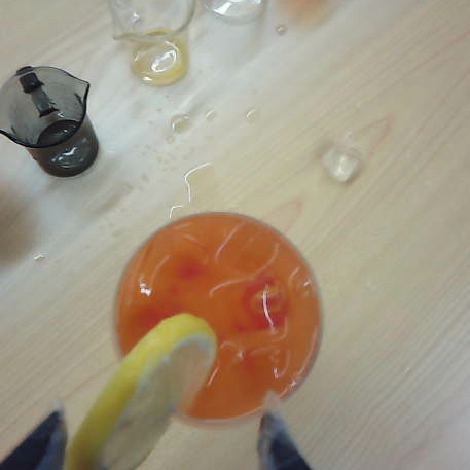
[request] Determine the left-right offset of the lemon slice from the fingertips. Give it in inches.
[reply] Something like 0.1 inches left.
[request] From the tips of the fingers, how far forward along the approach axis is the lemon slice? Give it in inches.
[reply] 0.9 inches or so.
